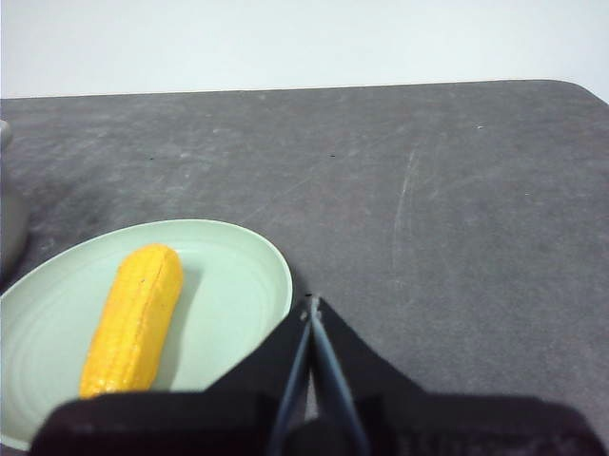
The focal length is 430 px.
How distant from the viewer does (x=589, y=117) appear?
0.560 m

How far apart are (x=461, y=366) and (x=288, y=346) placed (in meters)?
0.191

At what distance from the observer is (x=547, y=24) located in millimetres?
665

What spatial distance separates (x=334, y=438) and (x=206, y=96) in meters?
0.750

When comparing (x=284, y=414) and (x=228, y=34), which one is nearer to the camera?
(x=284, y=414)

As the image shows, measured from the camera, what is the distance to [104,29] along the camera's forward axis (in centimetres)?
73.1

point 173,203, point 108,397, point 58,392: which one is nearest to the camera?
point 108,397

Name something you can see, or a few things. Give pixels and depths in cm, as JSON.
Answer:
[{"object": "corn", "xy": [133, 318], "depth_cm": 24.9}, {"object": "plate", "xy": [239, 275], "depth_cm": 32.7}]

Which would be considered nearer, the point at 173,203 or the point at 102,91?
the point at 173,203

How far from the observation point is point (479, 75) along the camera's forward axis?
0.721 m

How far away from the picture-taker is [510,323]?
28.0cm

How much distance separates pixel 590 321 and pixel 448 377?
0.106 meters

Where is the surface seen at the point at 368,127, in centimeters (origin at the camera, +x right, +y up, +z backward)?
(7.7, 13.5, -58.2)

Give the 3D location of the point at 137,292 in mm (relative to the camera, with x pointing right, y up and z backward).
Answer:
(-108, -41, -267)

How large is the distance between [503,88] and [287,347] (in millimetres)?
712

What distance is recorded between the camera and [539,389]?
23.9 cm

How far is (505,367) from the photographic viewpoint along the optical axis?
0.252 metres

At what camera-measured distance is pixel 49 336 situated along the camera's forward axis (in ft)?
0.950
